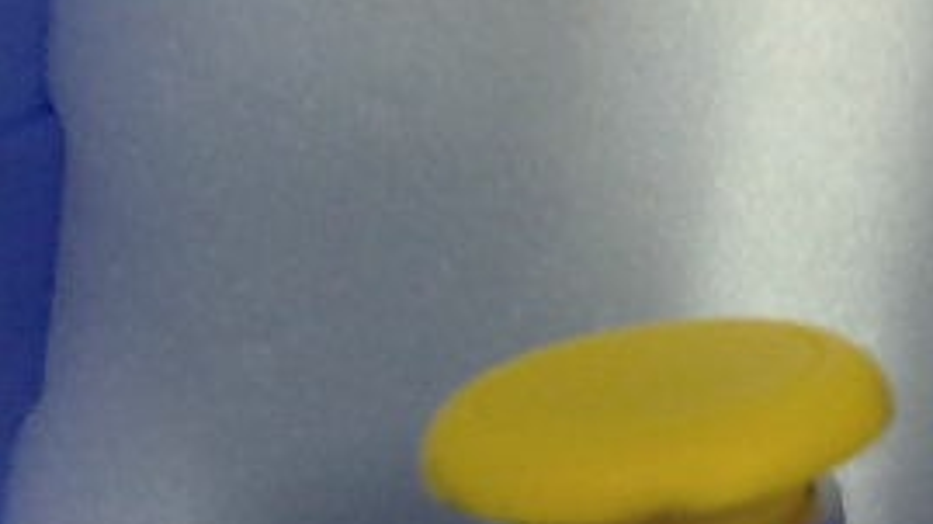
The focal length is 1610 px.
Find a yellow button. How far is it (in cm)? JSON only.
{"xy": [660, 445], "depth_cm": 14.0}
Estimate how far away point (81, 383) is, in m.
0.18
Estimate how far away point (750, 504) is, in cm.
14.0
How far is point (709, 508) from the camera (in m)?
0.14
